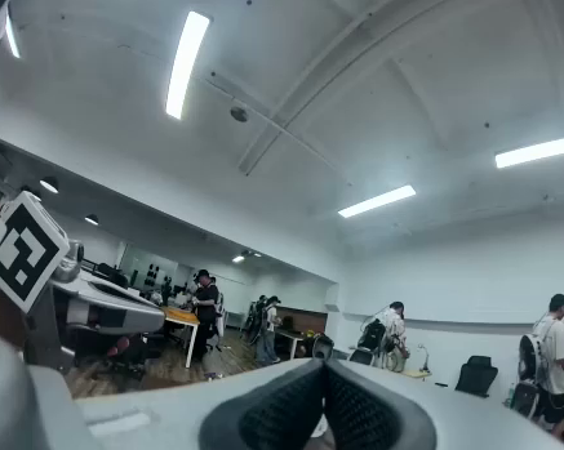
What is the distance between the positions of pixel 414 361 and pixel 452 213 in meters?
2.457

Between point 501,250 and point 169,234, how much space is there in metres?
7.611

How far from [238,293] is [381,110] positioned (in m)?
5.933

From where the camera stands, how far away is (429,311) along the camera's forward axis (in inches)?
89.20

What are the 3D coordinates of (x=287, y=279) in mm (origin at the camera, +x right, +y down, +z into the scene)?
(142, 1831, 6488)

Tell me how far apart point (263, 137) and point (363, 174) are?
157.1 cm

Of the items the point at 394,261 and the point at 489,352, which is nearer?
the point at 489,352

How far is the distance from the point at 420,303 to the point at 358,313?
4.383ft

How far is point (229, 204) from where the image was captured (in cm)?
346.3

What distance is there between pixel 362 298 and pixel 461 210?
2482mm

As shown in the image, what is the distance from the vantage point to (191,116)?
2.865 m

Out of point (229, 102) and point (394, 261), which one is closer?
point (229, 102)

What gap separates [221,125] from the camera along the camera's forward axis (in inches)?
115.98

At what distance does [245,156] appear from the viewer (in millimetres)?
3250

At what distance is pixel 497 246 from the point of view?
1.735 meters

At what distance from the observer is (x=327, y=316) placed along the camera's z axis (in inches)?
166.48

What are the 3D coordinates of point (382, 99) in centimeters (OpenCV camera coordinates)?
(100.1, -140.9, 181.6)

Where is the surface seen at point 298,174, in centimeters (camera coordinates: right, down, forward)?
(27.0, -86.4, 336.5)

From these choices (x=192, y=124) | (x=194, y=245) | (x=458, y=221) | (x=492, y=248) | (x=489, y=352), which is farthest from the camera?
(x=194, y=245)

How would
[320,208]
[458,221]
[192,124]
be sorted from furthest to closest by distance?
[320,208]
[192,124]
[458,221]

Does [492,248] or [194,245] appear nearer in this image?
[492,248]

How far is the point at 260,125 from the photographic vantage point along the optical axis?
9.035 ft

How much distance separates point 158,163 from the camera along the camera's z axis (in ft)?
9.979
